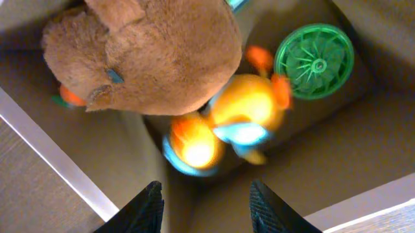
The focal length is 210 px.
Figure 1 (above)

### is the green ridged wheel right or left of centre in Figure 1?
Right

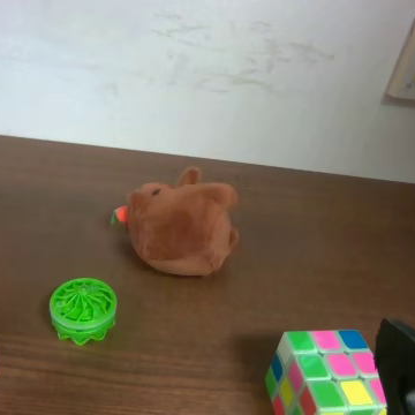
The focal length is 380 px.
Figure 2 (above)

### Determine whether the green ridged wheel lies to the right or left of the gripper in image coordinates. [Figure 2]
Left

